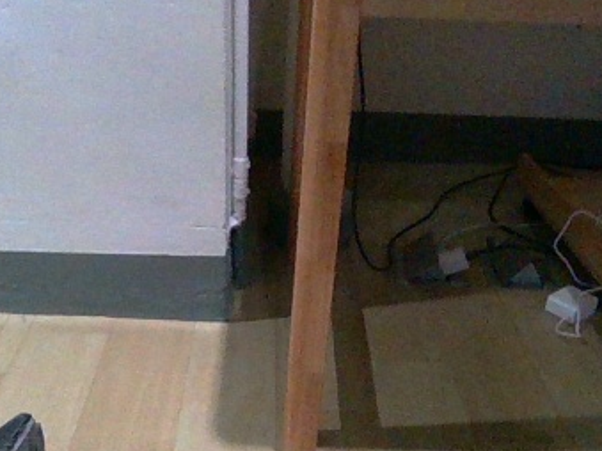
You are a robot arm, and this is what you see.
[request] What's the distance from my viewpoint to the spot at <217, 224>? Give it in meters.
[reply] 0.962 meters
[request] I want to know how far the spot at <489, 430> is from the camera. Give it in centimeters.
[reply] 86.7 centimeters
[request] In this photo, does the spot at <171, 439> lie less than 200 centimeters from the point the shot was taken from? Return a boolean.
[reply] true
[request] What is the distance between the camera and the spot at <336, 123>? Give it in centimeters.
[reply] 64.4 centimeters
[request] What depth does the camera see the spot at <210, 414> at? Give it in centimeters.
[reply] 85.3 centimeters
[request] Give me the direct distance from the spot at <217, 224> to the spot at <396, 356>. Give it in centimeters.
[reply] 30.8 centimeters
